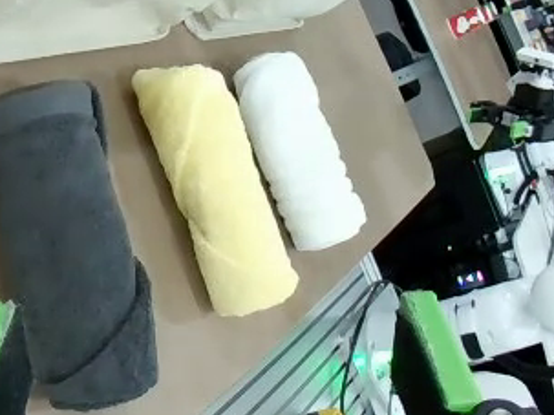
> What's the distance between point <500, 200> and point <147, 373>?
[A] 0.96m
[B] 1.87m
[B]
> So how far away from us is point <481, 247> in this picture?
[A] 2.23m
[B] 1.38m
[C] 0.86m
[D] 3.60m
[A]
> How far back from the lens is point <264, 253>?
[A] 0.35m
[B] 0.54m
[B]
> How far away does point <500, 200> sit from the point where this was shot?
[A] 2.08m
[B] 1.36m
[A]
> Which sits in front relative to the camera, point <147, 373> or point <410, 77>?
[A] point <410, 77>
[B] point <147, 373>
[B]
